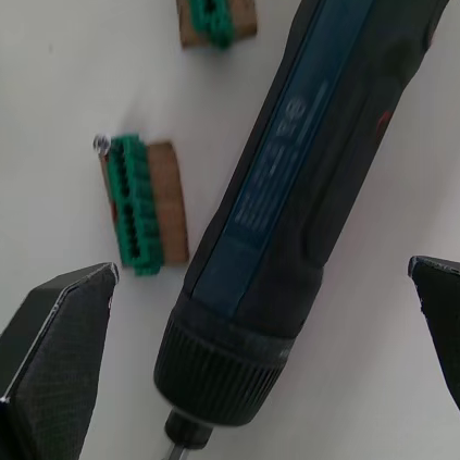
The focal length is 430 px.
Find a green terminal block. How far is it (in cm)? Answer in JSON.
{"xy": [216, 21], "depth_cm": 13.8}
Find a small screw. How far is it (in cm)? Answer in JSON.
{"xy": [102, 145], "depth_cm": 15.5}
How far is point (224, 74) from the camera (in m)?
0.151
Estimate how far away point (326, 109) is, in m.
0.111
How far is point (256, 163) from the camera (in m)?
0.116
